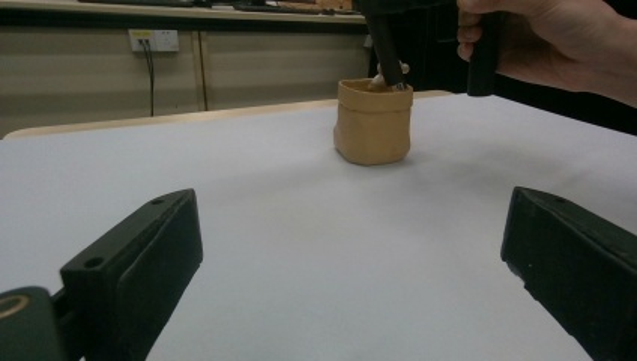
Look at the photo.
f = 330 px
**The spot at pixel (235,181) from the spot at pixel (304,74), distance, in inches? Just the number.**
59.1

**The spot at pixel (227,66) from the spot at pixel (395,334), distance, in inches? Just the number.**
59.8

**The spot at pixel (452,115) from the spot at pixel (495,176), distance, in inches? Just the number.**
8.1

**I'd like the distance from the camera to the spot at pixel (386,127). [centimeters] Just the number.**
33.0

